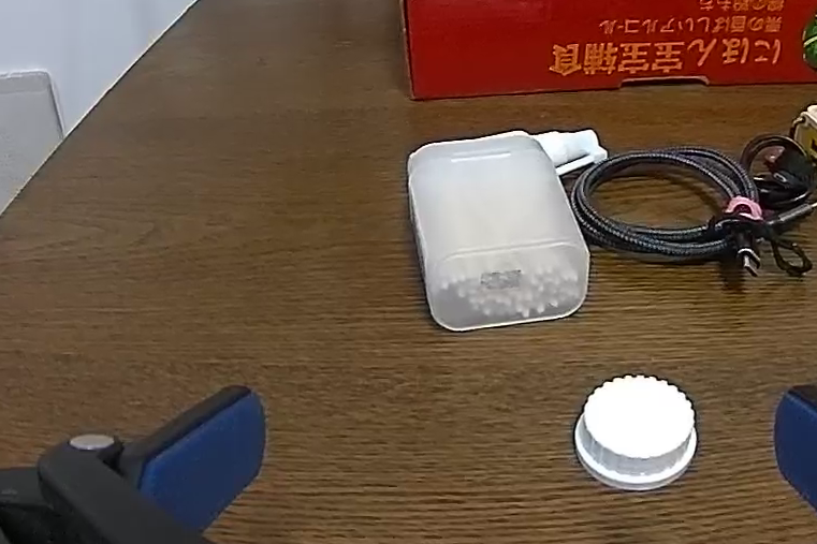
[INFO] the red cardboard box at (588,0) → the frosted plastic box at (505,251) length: 22.0 centimeters
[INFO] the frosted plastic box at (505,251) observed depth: 30.5 centimeters
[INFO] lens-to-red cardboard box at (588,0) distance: 47.1 centimeters
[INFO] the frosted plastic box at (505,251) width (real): 6.4 centimeters
